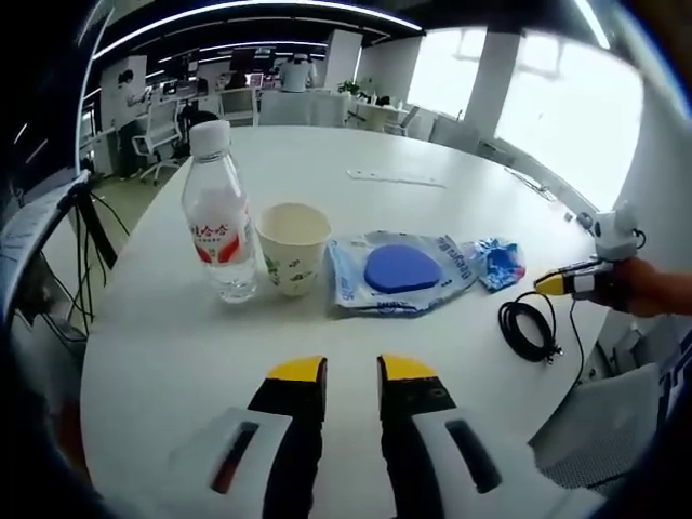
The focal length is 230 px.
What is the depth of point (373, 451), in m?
0.14
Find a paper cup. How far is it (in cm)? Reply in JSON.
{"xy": [292, 248], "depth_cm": 18.6}
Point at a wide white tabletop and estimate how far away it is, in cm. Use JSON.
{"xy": [433, 162], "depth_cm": 77.4}
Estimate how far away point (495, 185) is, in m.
0.79
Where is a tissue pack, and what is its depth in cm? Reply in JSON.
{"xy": [498, 260], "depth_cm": 34.6}
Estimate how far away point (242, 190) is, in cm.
16.4
